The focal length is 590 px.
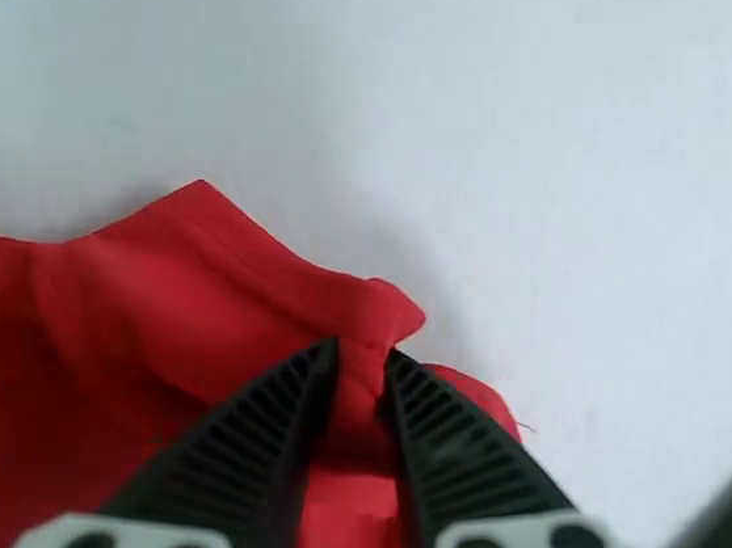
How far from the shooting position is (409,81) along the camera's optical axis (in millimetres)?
181

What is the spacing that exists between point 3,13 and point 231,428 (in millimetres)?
152

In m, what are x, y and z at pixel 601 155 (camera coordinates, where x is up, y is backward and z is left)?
(0.037, -0.184, -0.074)

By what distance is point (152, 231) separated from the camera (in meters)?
0.160

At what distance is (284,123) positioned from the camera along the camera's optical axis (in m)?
0.182

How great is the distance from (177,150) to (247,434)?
11.0cm

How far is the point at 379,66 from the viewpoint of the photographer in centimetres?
18.0

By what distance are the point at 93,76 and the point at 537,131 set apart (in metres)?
0.135

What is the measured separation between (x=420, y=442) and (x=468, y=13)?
5.30 inches

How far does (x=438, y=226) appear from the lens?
0.187 m

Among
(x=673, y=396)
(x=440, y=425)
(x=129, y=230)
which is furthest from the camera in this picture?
(x=673, y=396)

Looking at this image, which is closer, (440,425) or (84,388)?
(440,425)

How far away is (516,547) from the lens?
0.238ft

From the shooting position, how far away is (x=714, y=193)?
0.186 meters

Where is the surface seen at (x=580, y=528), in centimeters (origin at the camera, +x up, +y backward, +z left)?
(-3.3, -7.6, -2.8)

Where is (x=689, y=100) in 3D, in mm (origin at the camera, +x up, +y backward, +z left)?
(54, -182, -101)

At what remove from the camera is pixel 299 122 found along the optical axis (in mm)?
182

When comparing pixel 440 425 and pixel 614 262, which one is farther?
pixel 614 262

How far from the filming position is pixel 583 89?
182mm

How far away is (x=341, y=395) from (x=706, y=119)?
0.144 meters

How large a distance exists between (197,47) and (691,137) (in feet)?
0.507

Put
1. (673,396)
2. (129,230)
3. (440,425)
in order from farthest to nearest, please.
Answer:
(673,396) > (129,230) > (440,425)
